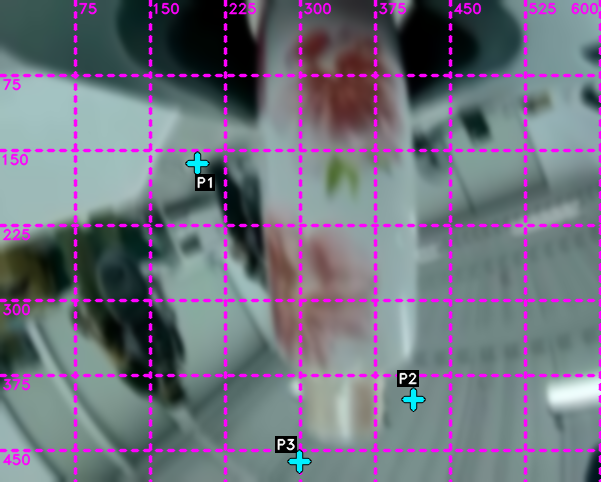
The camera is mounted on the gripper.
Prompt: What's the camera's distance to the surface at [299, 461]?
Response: 1.90 metres.

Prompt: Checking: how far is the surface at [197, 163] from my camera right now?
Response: 2.31 metres.

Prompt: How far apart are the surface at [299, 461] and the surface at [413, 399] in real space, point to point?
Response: 1.29 metres.

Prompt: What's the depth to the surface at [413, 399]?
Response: 1.95 metres.

